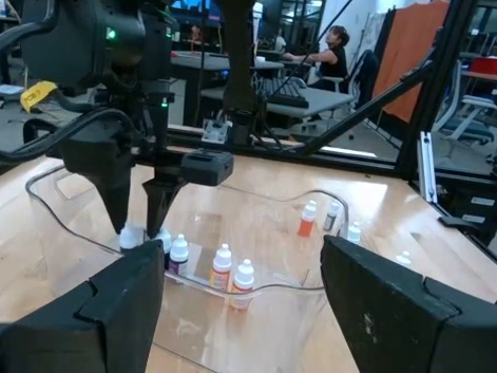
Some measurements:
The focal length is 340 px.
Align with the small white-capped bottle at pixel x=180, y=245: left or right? left
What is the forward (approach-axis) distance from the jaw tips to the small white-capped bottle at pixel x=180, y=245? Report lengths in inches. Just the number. 8.1
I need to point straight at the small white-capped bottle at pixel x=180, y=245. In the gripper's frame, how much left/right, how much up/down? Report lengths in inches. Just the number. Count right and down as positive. [-1.5, 4.6]
